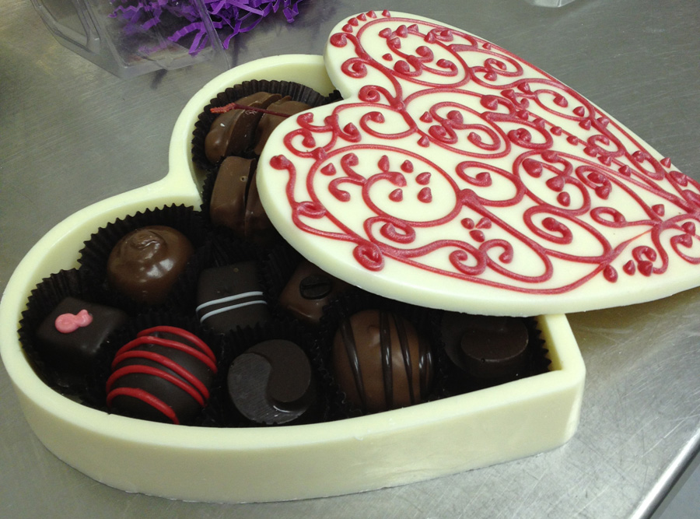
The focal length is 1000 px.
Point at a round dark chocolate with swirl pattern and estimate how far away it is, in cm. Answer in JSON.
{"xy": [381, 361], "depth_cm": 27.8}
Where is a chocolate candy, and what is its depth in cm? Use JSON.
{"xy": [162, 376], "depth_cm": 27.1}
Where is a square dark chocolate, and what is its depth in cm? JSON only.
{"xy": [75, 338], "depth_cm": 28.2}
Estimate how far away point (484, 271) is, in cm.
27.4
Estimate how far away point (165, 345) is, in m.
0.277
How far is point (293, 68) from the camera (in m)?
0.360
